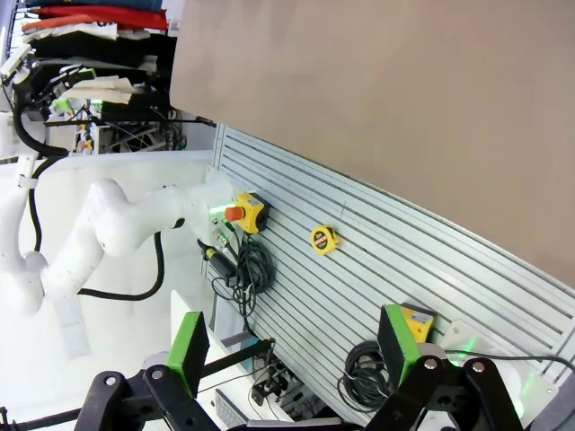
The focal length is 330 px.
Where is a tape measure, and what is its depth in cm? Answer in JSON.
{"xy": [324, 239], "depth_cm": 68.3}
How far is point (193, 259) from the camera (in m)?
2.325
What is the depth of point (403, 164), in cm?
39.7
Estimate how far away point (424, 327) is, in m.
0.493
